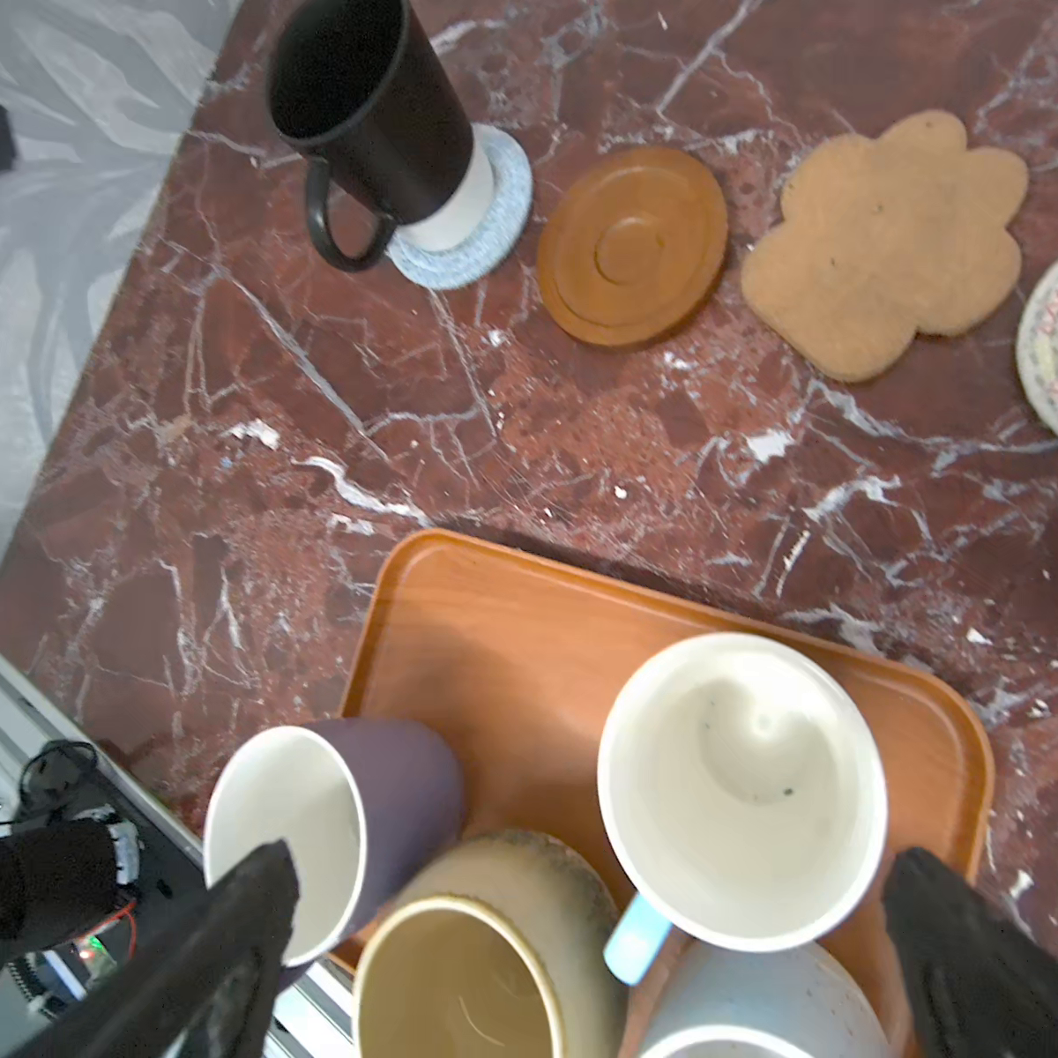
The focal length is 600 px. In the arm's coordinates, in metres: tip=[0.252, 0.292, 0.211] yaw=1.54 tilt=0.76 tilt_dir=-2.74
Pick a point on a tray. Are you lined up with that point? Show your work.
Tray: pixel (506, 641)
Where the gripper would land, going straight down: (731, 737)
Gap right in the image ≈ -0.117 m
Gap up in the image ≈ 0.042 m
Image right, in the arm's axes = (cos(yaw), sin(yaw)) = (cos(1.54), sin(1.54)) = (0.031, 1.000)
Image up, in the arm's axes = (-sin(yaw), cos(yaw)) = (-1.000, 0.031)
Move = gap right × image right + gap up × image up = -0.117 × (0.031, 1.000) + 0.042 × (-1.000, 0.031) = (-0.046, -0.116) m
Goal = tip + move = (0.252, 0.292) + (-0.046, -0.116) = (0.206, 0.176) m
Distance to move = √((-0.046)² + (-0.116)²) = 0.125 m
Lined up (within 0.02 m)? 0.125 ≥ 0.02, so no
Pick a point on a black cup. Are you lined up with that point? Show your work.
Black cup: pixel (370, 112)
Where the gripper would land, going straight down: (731, 737)
Gap right in the image ≈ -0.137 m
Gap up in the image ≈ 0.268 m
Image right, in the arm's axes = (cos(yaw), sin(yaw)) = (cos(1.54), sin(1.54)) = (0.031, 1.000)
Image up, in the arm's axes = (-sin(yaw), cos(yaw)) = (-1.000, 0.031)
Move = gap right × image right + gap up × image up = -0.137 × (0.031, 1.000) + 0.268 × (-1.000, 0.031) = (-0.272, -0.129) m
Goal = tip + move = (0.252, 0.292) + (-0.272, -0.129) = (-0.020, 0.163) m
Distance to move = √((-0.272)² + (-0.129)²) = 0.301 m
Lined up (within 0.02 m)? 0.301 ≥ 0.02, so no
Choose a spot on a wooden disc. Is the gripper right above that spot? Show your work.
Wooden disc: pixel (635, 233)
Where the gripper would land, going straight down: (731, 737)
Gap right in the image ≈ -0.039 m
Gap up in the image ≈ 0.252 m
Image right, in the arm's axes = (cos(yaw), sin(yaw)) = (cos(1.54), sin(1.54)) = (0.031, 1.000)
Image up, in the arm's axes = (-sin(yaw), cos(yaw)) = (-1.000, 0.031)
Move = gap right × image right + gap up × image up = -0.039 × (0.031, 1.000) + 0.252 × (-1.000, 0.031) = (-0.253, -0.031) m
Goal = tip + move = (0.252, 0.292) + (-0.253, -0.031) = (-0.001, 0.261) m
Distance to move = √((-0.253)² + (-0.031)²) = 0.255 m
Lined up (within 0.02 m)? 0.255 ≥ 0.02, so no
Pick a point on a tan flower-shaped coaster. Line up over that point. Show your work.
Tan flower-shaped coaster: pixel (888, 258)
Where the gripper would land, going straight down: (731, 737)
Gap right in the image ≈ 0.085 m
Gap up in the image ≈ 0.208 m
Image right, in the arm's axes = (cos(yaw), sin(yaw)) = (cos(1.54), sin(1.54)) = (0.031, 1.000)
Image up, in the arm's axes = (-sin(yaw), cos(yaw)) = (-1.000, 0.031)
Move = gap right × image right + gap up × image up = 0.085 × (0.031, 1.000) + 0.208 × (-1.000, 0.031) = (-0.205, 0.091) m
Goal = tip + move = (0.252, 0.292) + (-0.205, 0.091) = (0.047, 0.383) m
Distance to move = √((-0.205)² + 0.091²) = 0.224 m
Lined up already (within 0.02 m)? 0.224 ≥ 0.02, so no
